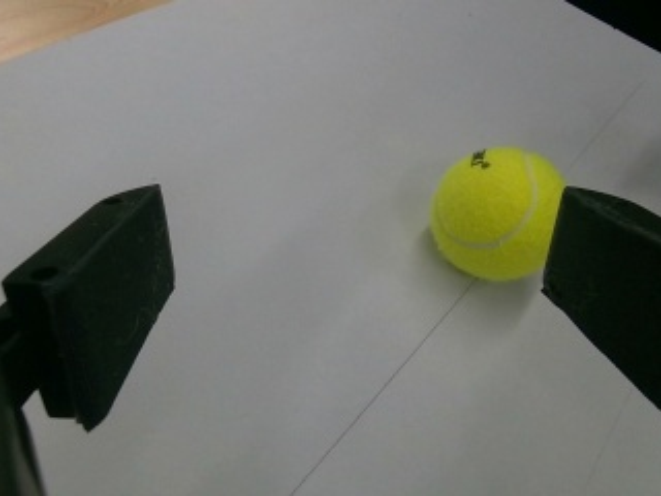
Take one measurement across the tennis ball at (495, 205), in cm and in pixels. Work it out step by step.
Actual span ≈ 6.3 cm
Endpoints: (479, 275), (509, 146)
Span in pixels = √((509 − 479)² + (275 − 146)²) = 132 px
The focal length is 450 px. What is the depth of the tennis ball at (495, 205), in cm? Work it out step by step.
Depth = focal length × actual span ÷ span in pixels = 450 × 6.3 ÷ 132 = 21.5 cm
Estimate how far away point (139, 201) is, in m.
0.087
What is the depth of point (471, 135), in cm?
31.0
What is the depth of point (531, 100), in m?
0.344
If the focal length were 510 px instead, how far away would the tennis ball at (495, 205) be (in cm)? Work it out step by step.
Depth = focal length × actual span ÷ span in pixels = 510 × 6.3 ÷ 132 = 24.3 cm
